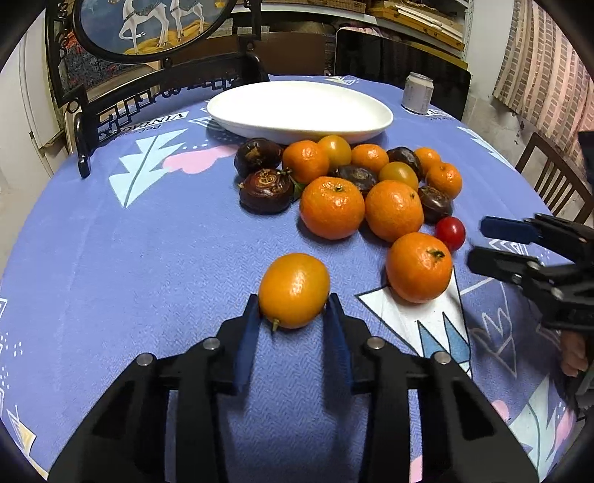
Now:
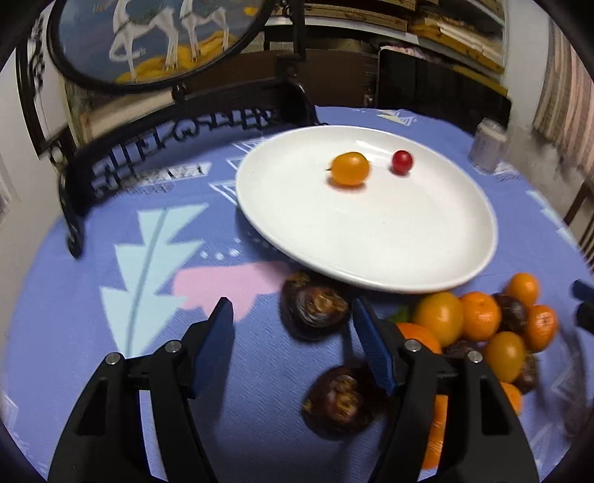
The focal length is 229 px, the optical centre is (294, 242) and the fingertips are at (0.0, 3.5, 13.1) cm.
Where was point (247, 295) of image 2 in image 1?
[212, 159]
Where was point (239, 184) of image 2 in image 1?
[209, 110]
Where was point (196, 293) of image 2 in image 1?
[178, 164]
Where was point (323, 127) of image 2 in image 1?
[270, 82]
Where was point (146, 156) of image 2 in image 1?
[140, 108]
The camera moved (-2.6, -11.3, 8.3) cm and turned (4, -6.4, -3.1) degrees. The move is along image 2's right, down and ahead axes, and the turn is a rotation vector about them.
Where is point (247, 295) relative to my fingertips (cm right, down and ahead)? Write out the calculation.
Match in image 1: (212, 159)
Lens distortion: too large to triangulate
Depth ≈ 15.3 cm
Right of the camera ≈ -3.3 cm
Down from the camera ≈ 3.6 cm
From the fingertips = (right, down, depth) - fingertips = (-3.3, 3.6, 15.3) - (0.0, 3.5, 13.1) = (-3.3, 0.1, 2.2) cm
Would the fingertips close on that exact spot? no
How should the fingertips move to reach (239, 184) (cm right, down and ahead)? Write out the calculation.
Match in image 1: (209, 110)
Lens distortion: too large to triangulate
Depth ≈ 17.7 cm
Right of the camera ≈ -4.4 cm
Down from the camera ≈ -4.7 cm
From the fingertips = (right, down, depth) - fingertips = (-4.4, -4.7, 17.7) - (0.0, 3.5, 13.1) = (-4.4, -8.2, 4.6) cm
Would the fingertips close on that exact spot? no
